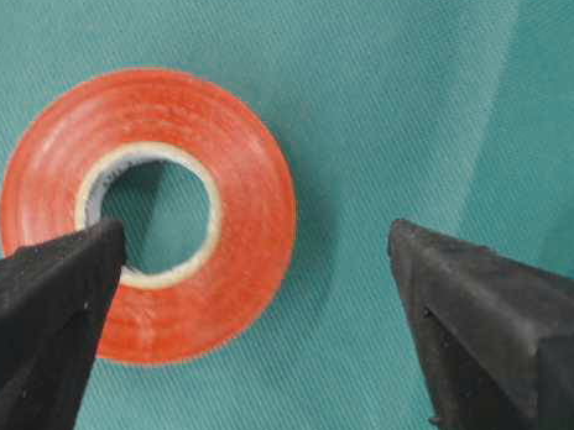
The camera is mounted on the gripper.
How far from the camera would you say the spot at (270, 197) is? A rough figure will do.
Approximately 8 inches.
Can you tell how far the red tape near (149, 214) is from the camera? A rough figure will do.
I'd estimate 9 inches.
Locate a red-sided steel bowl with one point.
I don't see any red-sided steel bowl in this image.
